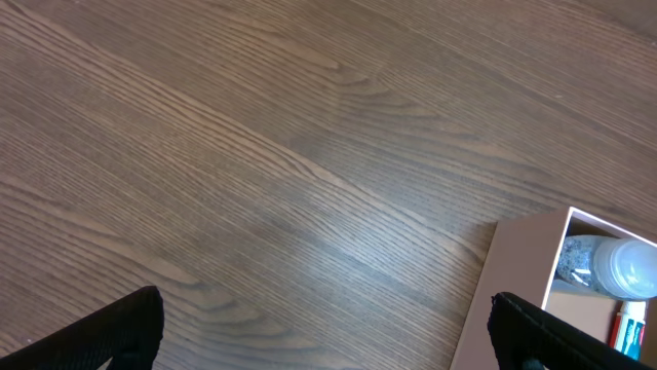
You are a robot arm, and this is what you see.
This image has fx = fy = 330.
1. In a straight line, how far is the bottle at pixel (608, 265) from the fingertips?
I estimate 25.1 centimeters.
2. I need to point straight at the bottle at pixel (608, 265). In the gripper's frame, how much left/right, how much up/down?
Go 20.3 centimeters right and 8.6 centimeters down.
